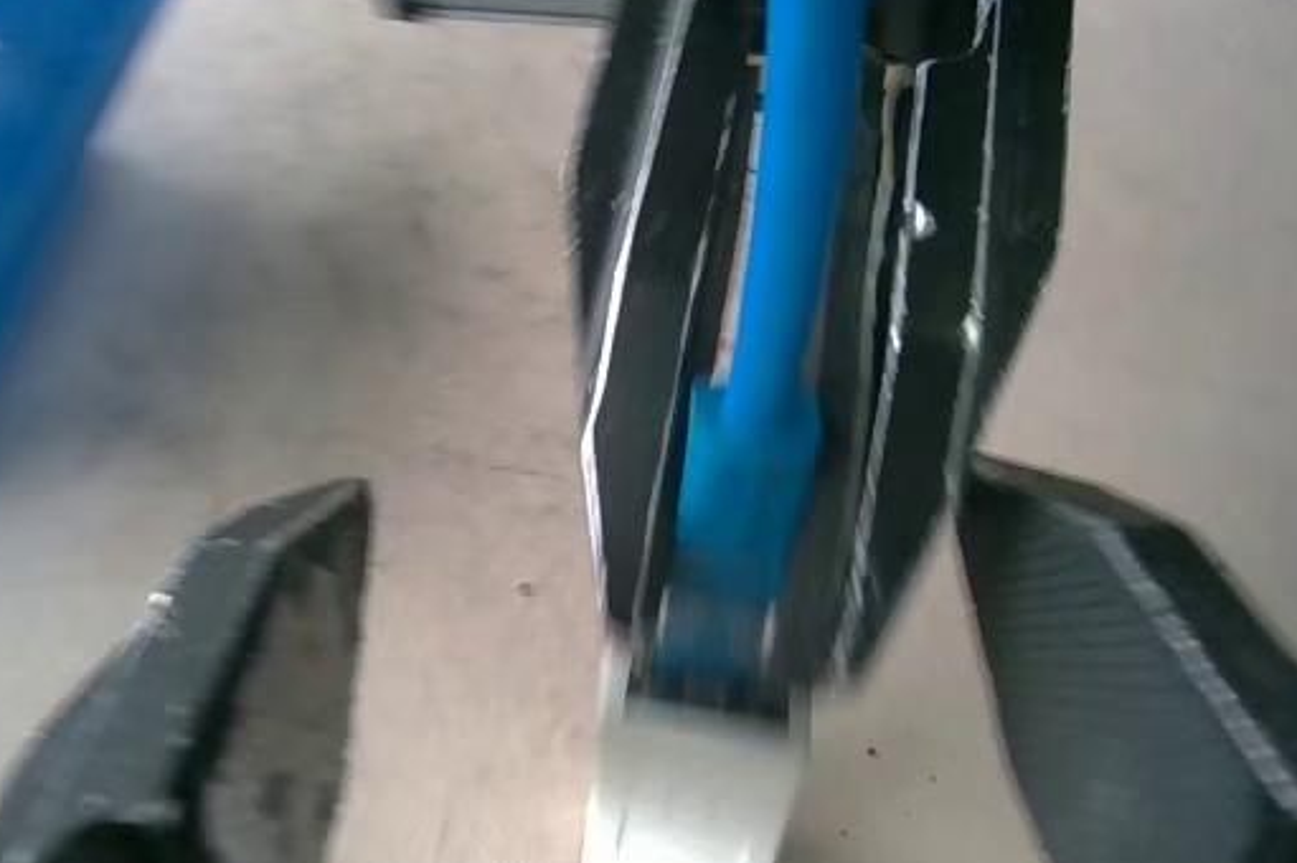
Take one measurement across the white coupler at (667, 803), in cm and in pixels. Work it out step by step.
True size: about 1.8 cm
Edge pixels: (590, 791), (785, 823)
Size in the image = sqrt((785 - 590)^2 + (823 - 791)^2) = 198 px
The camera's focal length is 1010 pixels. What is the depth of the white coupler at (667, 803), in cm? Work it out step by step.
Distance from the camera = focal length * true size / size in the image = 1010 * 1.8 / 198 = 9.2 cm
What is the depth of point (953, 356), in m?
0.07
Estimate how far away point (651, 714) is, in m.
0.08
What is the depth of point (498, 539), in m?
0.14
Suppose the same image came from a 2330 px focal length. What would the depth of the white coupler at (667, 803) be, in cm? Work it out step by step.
Distance from the camera = focal length * true size / size in the image = 2330 * 1.8 / 198 = 21.2 cm
